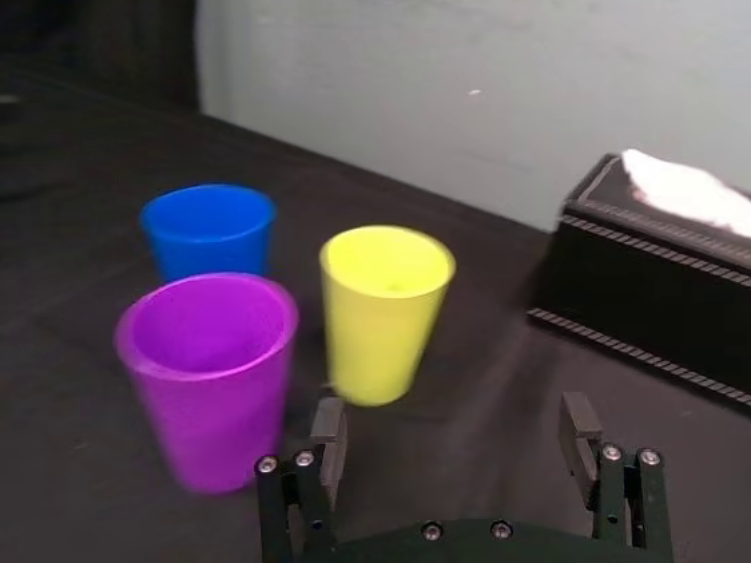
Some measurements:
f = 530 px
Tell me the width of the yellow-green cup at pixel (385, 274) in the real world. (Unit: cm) 5.6 centimeters
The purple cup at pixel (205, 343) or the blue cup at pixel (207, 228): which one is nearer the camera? the purple cup
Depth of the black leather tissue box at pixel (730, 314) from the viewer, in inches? 11.7 inches
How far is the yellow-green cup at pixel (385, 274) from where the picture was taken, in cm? 30.0 centimeters
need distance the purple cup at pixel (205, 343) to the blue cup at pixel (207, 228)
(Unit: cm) 8.7 centimeters
